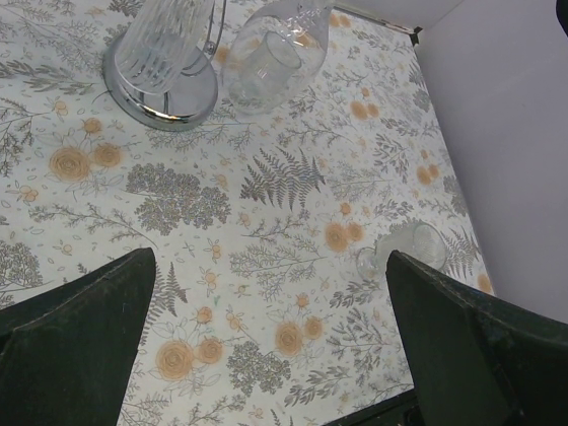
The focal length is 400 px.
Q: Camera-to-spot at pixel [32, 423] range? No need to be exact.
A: 3 in.
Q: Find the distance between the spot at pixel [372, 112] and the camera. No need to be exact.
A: 29 in.
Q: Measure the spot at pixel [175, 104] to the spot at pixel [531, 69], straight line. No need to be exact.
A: 27 in.
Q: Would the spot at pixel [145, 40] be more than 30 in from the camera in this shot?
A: No.
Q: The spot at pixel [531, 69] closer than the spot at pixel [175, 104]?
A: No.
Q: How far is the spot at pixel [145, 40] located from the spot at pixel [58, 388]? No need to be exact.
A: 15 in.
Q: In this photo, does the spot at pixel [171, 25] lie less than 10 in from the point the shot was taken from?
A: No.
